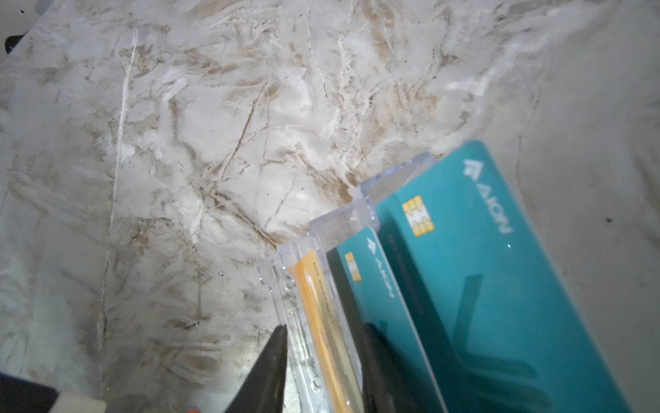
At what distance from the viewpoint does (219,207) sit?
0.633 ft

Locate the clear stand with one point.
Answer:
(331,217)

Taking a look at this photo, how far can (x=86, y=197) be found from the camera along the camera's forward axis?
0.224 m

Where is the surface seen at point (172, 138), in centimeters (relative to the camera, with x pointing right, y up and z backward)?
(-14.6, 5.9, -21.5)

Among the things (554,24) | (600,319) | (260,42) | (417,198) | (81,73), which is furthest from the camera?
(81,73)

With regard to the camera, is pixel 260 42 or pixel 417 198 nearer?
pixel 417 198

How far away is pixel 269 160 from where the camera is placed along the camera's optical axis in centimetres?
19.1

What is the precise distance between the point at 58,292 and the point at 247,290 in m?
0.191

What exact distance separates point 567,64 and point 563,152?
2.32 inches

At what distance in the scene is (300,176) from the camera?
183 millimetres

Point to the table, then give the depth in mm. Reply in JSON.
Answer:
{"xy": [211, 141], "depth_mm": 205}

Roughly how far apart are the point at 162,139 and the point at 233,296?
0.505ft

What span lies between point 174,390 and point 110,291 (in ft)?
0.325

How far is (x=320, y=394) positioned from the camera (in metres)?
0.155

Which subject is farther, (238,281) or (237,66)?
(237,66)

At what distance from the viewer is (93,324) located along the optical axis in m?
0.198

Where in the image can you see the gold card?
[317, 305]

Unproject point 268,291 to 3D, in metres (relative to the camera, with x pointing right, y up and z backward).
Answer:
(-0.046, -0.059, -0.173)

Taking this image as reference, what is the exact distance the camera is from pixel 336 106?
188 mm

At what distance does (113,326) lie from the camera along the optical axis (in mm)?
194

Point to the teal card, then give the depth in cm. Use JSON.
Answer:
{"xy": [502, 286], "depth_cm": 5.8}
